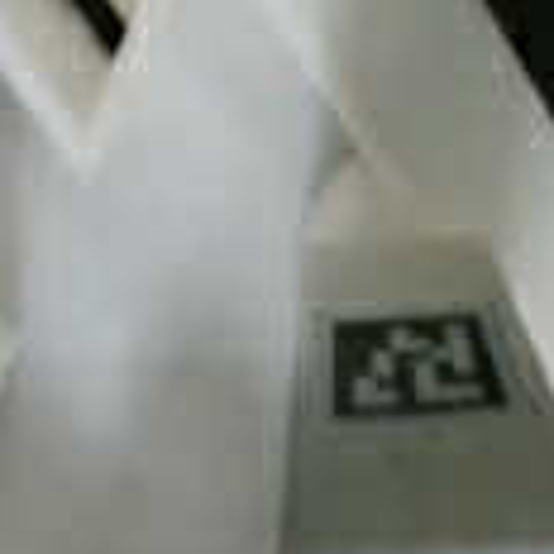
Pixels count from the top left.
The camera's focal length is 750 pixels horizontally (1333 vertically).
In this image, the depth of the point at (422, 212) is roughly 5.1 inches.
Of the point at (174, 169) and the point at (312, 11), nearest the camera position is the point at (312, 11).
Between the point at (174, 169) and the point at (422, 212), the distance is 2.1 inches.
